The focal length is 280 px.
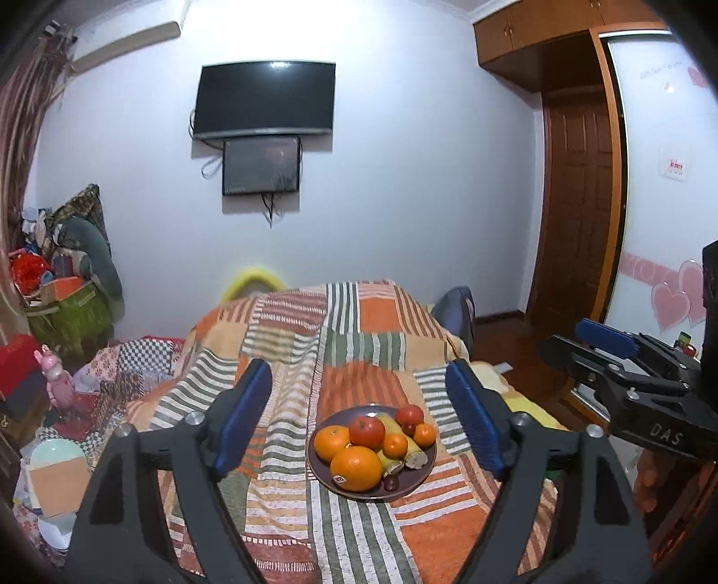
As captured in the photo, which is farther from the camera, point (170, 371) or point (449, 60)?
point (449, 60)

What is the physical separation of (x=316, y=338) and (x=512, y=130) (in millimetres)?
2107

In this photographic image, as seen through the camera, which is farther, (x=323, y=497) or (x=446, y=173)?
(x=446, y=173)

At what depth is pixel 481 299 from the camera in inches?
79.79

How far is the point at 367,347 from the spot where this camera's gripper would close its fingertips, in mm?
522

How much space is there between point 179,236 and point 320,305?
1.021 m

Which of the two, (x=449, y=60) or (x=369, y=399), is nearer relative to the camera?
(x=369, y=399)

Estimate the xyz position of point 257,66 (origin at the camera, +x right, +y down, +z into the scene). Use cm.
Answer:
(-53.3, -115.2, 100.2)

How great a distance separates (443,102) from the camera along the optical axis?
1.425 meters

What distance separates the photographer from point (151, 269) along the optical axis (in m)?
1.225

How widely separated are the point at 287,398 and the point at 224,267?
3.760 feet

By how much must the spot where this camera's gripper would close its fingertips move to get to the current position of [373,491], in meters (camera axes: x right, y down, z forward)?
(0.018, 0.235, 0.167)

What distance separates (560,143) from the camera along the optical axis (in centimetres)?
152.5

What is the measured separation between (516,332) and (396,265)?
1.233 metres

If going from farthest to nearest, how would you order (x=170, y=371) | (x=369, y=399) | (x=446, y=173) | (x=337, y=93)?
(x=446, y=173)
(x=337, y=93)
(x=170, y=371)
(x=369, y=399)

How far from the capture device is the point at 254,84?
103.8cm

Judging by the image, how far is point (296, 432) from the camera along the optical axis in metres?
0.405

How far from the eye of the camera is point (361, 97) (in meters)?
1.289

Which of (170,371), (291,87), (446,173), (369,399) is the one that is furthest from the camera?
(446,173)

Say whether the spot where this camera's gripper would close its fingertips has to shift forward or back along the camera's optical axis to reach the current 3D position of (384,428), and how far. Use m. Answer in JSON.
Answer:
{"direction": "forward", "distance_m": 0.218}

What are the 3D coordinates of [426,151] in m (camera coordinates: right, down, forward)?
(0.406, -0.850, 1.508)

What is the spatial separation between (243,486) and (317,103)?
1.523 metres

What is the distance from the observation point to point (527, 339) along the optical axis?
6.280ft

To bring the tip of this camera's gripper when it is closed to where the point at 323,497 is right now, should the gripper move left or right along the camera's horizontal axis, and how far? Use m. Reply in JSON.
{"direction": "left", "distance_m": 0.049}

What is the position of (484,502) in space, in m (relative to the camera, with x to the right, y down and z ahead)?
(0.171, 0.292, 0.265)

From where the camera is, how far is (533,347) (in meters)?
1.786

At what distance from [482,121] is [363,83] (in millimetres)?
892
